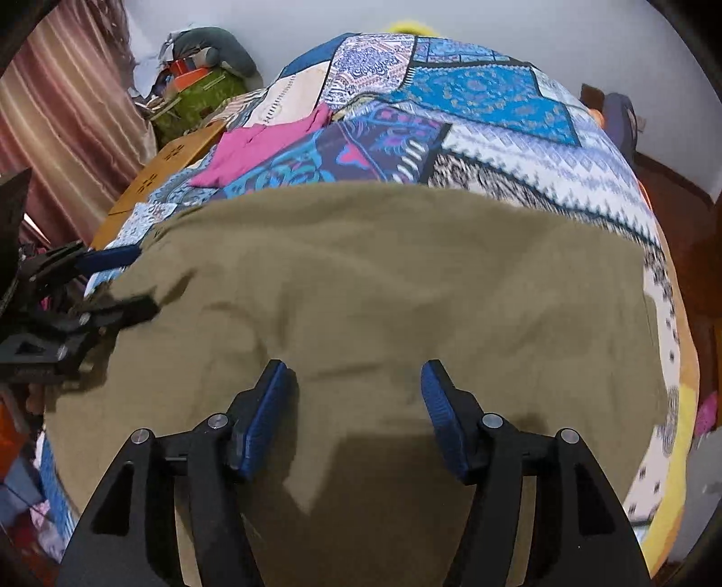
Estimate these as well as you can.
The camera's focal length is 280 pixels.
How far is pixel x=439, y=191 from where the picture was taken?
6.0 inches from the camera.
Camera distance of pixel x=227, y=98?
Depth: 45.7 inches.
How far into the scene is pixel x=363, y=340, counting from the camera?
Pixel x=363, y=340 sits about 4.6 inches away.
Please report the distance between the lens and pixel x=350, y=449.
Pixel x=350, y=449 sits about 3.8 inches away.
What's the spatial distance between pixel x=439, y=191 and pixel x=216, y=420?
Approximately 6.3 inches.
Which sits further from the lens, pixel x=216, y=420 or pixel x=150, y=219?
It's pixel x=150, y=219.
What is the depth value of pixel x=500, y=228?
Around 5.3 inches.
